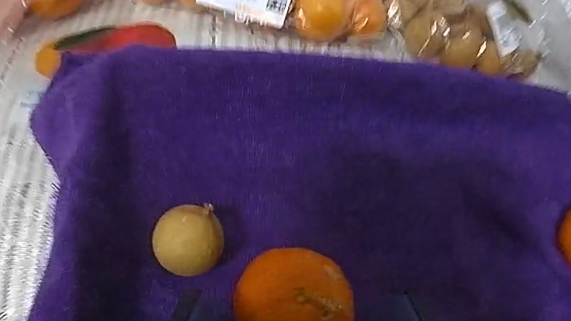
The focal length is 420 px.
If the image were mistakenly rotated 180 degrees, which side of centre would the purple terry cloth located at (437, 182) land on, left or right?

left

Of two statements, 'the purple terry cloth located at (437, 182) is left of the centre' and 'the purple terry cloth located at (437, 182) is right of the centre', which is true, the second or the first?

the second

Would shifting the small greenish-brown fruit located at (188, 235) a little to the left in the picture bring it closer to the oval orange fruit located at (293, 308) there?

no

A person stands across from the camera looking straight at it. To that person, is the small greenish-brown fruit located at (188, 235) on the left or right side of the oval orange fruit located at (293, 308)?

right

